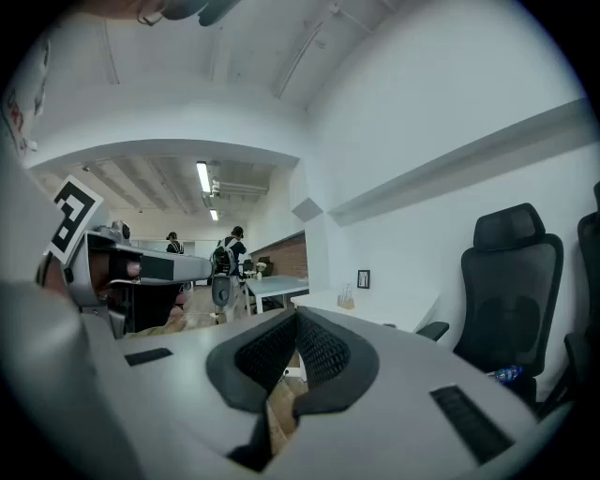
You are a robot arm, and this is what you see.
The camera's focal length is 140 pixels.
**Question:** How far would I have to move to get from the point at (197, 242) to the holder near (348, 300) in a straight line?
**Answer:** Around 563.2 cm, point to point.

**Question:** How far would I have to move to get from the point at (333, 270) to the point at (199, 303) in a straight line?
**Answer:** Around 367.5 cm, point to point.

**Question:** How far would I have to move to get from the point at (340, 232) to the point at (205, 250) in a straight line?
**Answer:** Around 513.6 cm, point to point.

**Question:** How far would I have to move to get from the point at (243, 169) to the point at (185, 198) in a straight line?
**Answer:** Around 276.6 cm, point to point.

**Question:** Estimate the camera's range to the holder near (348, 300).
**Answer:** Around 72.0 cm.

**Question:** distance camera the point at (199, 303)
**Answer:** About 306.2 cm.

